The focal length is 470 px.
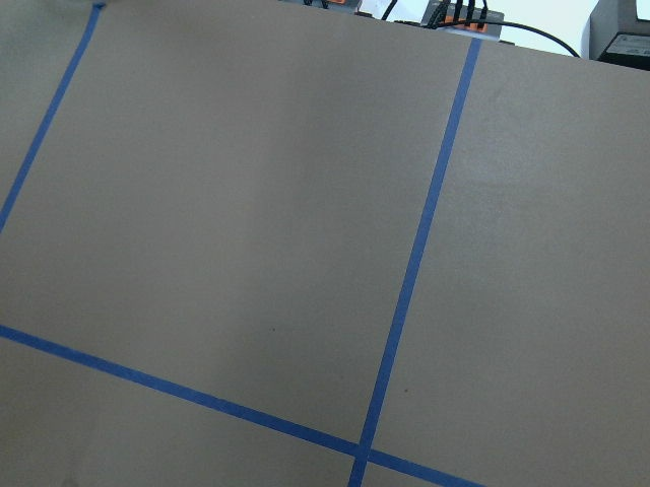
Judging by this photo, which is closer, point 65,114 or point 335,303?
point 335,303

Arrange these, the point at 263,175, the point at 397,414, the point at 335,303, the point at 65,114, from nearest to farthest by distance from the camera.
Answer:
the point at 397,414 → the point at 335,303 → the point at 263,175 → the point at 65,114

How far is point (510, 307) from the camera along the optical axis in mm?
400

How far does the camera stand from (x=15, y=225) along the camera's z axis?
45.9 centimetres

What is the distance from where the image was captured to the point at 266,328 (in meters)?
0.414

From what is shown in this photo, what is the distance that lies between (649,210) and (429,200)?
191mm

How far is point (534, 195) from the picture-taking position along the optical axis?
1.385ft

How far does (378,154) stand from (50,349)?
1.152ft

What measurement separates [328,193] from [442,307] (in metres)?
0.146

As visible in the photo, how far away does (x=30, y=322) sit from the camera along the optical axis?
433 millimetres

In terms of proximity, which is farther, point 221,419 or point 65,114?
point 65,114

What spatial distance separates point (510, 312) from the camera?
399mm

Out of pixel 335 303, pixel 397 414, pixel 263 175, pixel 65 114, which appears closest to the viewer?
pixel 397 414

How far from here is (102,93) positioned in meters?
0.487

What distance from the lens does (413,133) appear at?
1.465 ft

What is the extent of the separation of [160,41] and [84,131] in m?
0.124

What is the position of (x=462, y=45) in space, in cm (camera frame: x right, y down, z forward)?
(13.6, -19.5, 46.3)

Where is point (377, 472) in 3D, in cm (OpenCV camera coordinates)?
(4.2, 18.6, 37.8)

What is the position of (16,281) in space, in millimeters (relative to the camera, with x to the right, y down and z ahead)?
(-293, 38, 444)

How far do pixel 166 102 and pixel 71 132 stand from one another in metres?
0.102

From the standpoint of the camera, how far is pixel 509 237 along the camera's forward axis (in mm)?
415

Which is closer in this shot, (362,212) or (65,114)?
(362,212)

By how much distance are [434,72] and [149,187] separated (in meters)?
0.300
